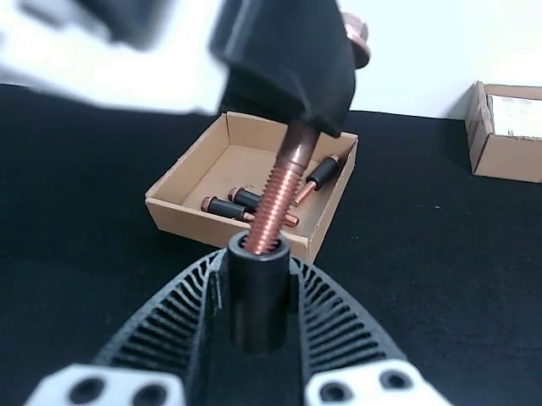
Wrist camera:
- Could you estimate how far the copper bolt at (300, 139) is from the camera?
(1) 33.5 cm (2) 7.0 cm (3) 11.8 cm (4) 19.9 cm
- (3) 11.8 cm
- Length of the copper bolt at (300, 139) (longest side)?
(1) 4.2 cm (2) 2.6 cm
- (1) 4.2 cm
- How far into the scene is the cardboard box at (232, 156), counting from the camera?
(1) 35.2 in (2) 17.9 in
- (2) 17.9 in
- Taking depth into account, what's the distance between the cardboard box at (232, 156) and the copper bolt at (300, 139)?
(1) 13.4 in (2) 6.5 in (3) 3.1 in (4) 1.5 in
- (1) 13.4 in
